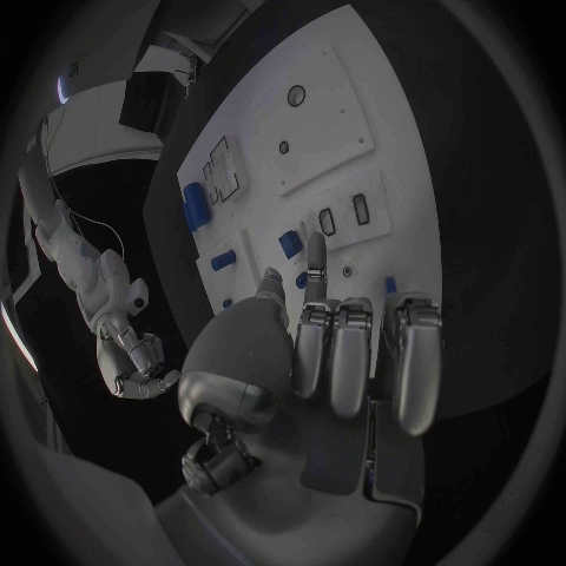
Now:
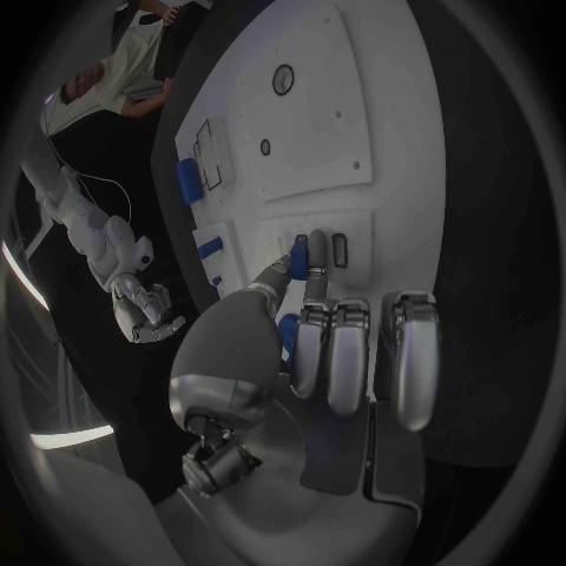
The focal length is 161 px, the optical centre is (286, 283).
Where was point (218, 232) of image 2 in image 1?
[230, 245]
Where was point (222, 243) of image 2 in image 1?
[235, 255]
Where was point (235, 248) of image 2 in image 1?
[249, 255]
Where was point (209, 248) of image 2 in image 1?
[223, 259]
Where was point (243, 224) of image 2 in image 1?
[259, 229]
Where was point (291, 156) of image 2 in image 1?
[308, 147]
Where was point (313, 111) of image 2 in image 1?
[322, 112]
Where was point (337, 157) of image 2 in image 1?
[346, 138]
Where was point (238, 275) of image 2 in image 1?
[254, 283]
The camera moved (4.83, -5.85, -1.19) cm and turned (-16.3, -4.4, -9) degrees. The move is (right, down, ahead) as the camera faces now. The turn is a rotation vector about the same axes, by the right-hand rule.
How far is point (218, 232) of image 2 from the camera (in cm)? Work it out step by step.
Match in image 1: (230, 245)
Lens distortion: too large to triangulate
Depth ≈ 22.4 cm
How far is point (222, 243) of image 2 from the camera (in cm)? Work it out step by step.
Match in image 1: (235, 255)
Lens distortion: too large to triangulate
Depth ≈ 22.7 cm
